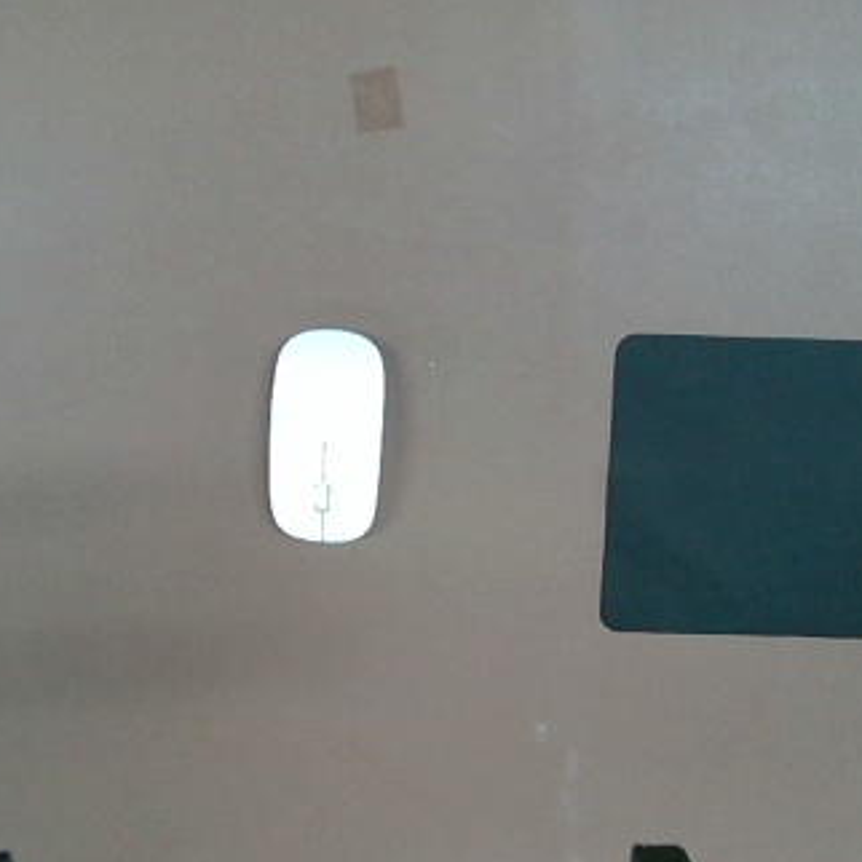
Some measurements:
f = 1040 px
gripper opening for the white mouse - 5.8 centimetres
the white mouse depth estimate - 53.6 centimetres
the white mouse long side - 11.1 centimetres
